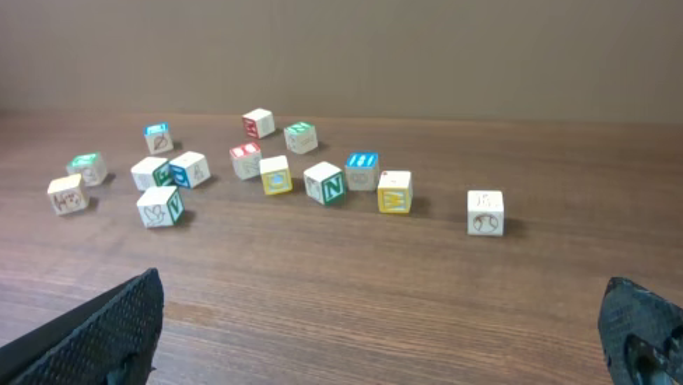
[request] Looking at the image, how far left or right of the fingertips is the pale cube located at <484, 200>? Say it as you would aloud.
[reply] right nine centimetres
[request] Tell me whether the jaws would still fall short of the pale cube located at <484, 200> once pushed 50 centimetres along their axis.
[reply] no
